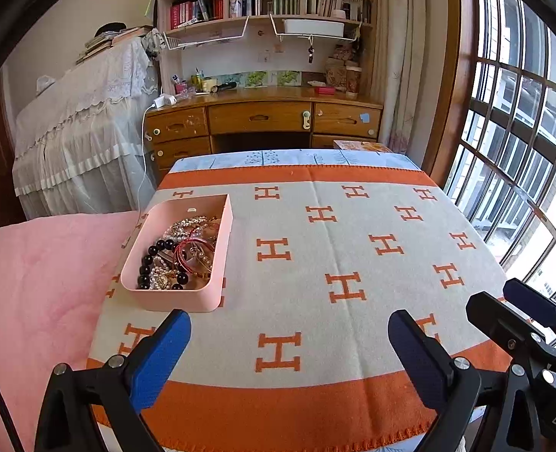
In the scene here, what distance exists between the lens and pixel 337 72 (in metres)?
1.172

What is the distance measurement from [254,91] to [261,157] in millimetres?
809

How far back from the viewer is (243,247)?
1.110ft

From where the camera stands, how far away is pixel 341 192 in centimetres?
44.4

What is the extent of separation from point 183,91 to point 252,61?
0.480m

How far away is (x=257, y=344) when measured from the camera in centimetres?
22.6

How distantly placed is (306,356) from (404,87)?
1.150 m

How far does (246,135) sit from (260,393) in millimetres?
1151

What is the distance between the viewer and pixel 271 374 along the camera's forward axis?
201 millimetres

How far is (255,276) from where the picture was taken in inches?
11.69

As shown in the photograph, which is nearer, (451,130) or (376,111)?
(451,130)

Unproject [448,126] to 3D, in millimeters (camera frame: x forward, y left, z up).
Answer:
(706, -678, 421)

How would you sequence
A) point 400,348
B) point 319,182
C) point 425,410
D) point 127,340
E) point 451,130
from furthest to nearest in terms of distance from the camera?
1. point 451,130
2. point 319,182
3. point 127,340
4. point 425,410
5. point 400,348

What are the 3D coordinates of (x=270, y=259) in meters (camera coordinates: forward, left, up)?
(0.318, 0.010, -0.046)

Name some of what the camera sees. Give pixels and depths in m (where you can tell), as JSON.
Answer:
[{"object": "black bead bracelet", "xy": [151, 261]}, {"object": "wooden desk", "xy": [261, 118], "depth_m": 1.026}, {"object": "pink quilt", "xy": [40, 273]}, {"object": "orange-and-cream H-pattern blanket", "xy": [346, 254], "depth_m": 0.323}]

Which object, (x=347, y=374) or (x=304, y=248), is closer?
(x=347, y=374)

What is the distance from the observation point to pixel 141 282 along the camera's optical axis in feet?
0.908

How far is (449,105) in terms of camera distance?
2.127 ft
